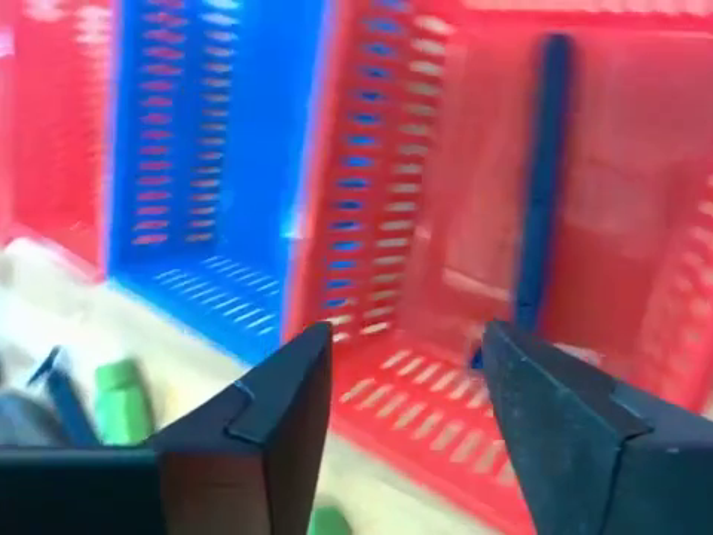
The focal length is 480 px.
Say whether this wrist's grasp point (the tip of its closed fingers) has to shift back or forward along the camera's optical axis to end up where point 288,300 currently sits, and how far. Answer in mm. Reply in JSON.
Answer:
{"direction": "forward", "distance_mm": 54}

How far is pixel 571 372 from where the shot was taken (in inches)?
3.04

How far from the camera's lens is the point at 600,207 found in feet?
0.493

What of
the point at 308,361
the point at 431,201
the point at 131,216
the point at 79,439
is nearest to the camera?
the point at 308,361

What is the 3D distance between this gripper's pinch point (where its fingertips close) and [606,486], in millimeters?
52

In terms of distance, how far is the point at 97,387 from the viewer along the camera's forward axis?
323 mm

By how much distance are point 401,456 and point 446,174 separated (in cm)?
10.0

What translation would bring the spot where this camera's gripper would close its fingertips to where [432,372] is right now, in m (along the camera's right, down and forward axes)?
(0.015, 0.021, 0.072)

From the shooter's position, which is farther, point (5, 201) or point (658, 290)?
point (5, 201)

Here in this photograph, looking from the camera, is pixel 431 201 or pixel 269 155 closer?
pixel 431 201

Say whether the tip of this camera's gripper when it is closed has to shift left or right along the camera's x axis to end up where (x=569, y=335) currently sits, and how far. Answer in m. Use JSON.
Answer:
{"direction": "right", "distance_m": 0.058}

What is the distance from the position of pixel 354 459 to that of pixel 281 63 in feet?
0.614

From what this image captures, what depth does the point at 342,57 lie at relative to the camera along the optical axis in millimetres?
142

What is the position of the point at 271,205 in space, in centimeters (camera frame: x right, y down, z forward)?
(-4.1, -3.0, 23.5)

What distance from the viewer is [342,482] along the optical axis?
234mm

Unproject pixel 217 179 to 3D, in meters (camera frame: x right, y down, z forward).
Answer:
(-0.071, -0.045, 0.249)

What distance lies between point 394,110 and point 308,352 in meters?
0.104

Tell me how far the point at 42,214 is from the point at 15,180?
0.024 metres

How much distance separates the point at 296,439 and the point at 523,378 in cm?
4.1

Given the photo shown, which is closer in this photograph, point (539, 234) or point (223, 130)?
point (539, 234)

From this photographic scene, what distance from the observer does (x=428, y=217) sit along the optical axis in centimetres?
18.6

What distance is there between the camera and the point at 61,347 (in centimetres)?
39.5

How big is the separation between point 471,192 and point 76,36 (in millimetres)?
259

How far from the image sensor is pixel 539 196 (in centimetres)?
15.4

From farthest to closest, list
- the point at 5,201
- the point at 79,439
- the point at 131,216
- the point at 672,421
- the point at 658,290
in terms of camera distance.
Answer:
the point at 79,439 → the point at 5,201 → the point at 131,216 → the point at 658,290 → the point at 672,421

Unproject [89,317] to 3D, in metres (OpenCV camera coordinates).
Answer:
(-0.197, 0.037, 0.361)

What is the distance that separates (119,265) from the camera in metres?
0.227
